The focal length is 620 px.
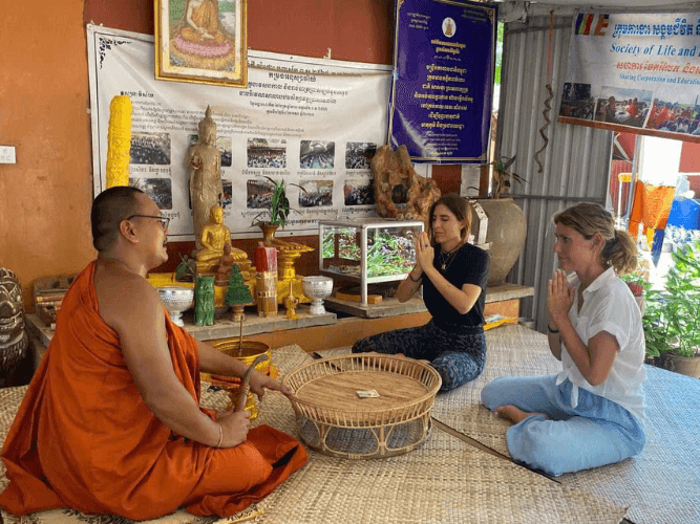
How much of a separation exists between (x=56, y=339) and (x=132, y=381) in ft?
0.99

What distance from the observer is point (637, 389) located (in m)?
2.82

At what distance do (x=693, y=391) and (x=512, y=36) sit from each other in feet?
12.8

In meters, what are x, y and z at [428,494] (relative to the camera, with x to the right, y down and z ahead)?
(0.30, 0.89, 2.39)

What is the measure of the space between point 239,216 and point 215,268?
694mm

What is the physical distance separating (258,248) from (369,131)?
1871 millimetres

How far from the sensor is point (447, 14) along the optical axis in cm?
582

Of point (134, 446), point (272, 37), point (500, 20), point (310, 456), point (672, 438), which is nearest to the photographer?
point (134, 446)

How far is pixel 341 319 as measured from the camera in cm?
464

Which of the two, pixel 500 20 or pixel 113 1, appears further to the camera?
pixel 500 20

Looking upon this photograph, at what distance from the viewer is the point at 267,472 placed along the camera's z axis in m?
2.29

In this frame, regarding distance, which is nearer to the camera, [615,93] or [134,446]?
[134,446]

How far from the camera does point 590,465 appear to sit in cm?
278

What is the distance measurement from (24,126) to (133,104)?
0.71m

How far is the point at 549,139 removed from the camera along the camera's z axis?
607cm

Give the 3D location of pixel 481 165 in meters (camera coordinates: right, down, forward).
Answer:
(1.34, -0.99, 6.40)

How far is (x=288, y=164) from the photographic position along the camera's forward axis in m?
5.06

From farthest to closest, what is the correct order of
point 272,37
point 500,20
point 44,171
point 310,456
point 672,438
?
point 500,20 > point 272,37 > point 44,171 > point 672,438 > point 310,456

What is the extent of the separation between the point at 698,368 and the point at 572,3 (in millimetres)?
3298

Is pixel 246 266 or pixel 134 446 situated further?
pixel 246 266

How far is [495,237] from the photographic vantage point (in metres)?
5.54

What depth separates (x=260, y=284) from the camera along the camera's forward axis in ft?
14.1

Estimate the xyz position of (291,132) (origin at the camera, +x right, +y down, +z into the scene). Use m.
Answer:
(-0.48, -1.05, 5.04)
